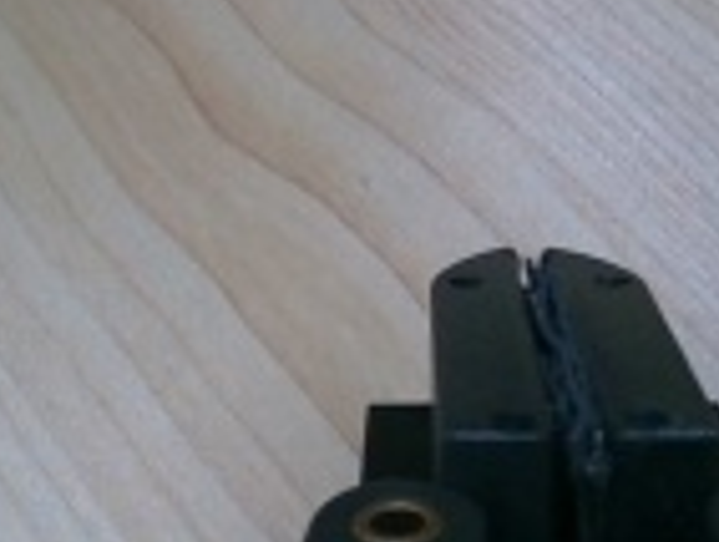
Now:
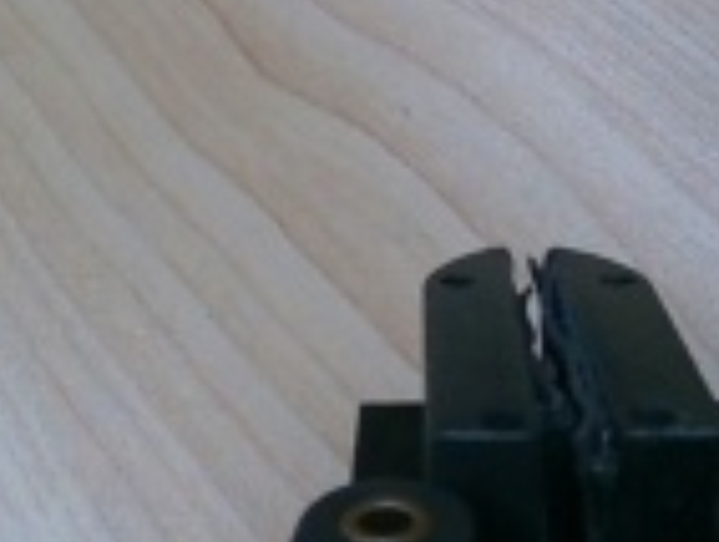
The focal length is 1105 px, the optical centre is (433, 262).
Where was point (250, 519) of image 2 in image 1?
out of view
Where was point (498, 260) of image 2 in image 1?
on the gripper
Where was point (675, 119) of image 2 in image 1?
[642, 209]
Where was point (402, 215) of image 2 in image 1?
[357, 294]
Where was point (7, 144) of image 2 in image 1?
out of view
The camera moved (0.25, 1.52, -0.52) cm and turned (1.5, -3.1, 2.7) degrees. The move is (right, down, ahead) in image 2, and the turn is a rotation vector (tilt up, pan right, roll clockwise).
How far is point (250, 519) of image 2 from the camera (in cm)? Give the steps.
In image 1: out of view, so can't triangulate
Depth ~ 13.8 cm
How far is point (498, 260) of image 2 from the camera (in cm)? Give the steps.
In image 1: it moves with the camera, so can't triangulate
Depth ~ 10.5 cm
